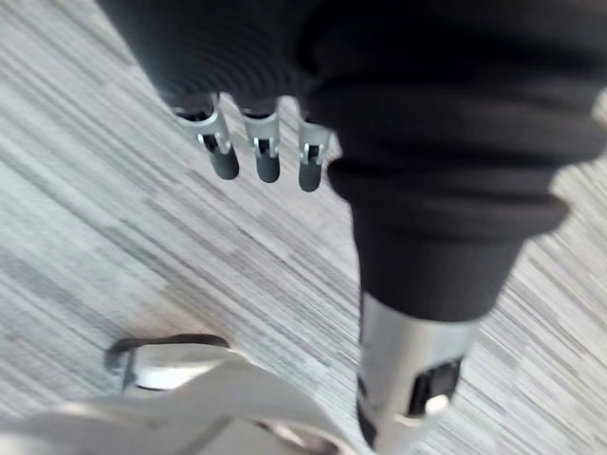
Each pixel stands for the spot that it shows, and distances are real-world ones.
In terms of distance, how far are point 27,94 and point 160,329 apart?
0.499 m

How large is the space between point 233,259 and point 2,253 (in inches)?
14.55

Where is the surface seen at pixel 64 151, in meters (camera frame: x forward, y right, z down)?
(0.522, -0.451, -0.155)

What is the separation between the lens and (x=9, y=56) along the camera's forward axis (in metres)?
0.522

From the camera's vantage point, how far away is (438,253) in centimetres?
7.2

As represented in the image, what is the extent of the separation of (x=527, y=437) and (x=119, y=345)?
941mm

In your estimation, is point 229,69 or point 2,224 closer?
point 229,69

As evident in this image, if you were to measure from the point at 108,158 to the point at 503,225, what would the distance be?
0.658 metres

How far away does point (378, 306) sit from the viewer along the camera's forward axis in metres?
0.096

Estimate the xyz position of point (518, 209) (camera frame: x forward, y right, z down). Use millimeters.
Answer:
(62, 45, -6)

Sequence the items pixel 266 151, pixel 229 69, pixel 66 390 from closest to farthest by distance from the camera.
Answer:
pixel 229 69 < pixel 266 151 < pixel 66 390

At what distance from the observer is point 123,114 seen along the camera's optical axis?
569 millimetres

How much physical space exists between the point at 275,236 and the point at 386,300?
53.5 centimetres

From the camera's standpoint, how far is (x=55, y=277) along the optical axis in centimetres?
48.3

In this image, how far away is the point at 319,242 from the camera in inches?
25.43

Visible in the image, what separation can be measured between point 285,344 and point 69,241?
0.431m

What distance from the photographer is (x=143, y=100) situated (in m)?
0.586

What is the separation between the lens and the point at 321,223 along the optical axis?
656 mm

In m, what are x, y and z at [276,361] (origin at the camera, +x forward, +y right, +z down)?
(0.567, -0.069, 0.249)

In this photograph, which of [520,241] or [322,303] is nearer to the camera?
[520,241]

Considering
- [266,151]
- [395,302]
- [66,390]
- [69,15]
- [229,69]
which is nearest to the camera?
[229,69]

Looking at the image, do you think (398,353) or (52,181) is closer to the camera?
(398,353)

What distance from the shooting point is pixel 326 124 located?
0.239ft
